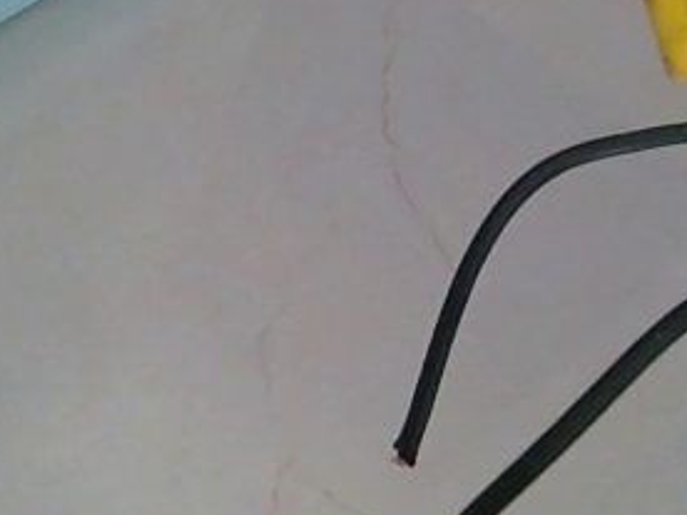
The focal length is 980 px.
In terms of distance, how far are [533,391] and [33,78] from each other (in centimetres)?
25.2

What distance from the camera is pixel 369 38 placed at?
50.9cm

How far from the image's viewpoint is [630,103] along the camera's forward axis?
1.819 ft

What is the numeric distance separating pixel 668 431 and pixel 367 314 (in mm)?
144

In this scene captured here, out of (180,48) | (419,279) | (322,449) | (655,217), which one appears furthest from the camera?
(655,217)

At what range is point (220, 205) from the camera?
1.368 ft

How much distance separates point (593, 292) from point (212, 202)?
183 millimetres

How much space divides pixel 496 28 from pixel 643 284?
17.4cm

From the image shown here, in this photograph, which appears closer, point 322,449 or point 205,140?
point 322,449

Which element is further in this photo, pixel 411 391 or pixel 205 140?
pixel 205 140

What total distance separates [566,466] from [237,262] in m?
0.158

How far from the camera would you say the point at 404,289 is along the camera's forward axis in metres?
0.423

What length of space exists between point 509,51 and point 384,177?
0.138 metres

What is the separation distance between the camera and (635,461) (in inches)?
16.20

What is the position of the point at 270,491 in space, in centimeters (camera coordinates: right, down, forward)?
(-2.6, 8.3, 35.2)

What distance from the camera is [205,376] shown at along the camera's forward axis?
36.9cm

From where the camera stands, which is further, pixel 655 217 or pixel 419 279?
pixel 655 217

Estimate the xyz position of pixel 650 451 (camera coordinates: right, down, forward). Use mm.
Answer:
(132, 83, 417)

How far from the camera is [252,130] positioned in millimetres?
446

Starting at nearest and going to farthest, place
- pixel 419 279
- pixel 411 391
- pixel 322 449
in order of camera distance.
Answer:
pixel 322 449 → pixel 411 391 → pixel 419 279

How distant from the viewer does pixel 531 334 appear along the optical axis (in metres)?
0.433

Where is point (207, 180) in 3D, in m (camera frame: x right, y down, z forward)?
(-0.058, -0.033, 0.422)

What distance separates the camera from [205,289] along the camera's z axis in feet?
1.281
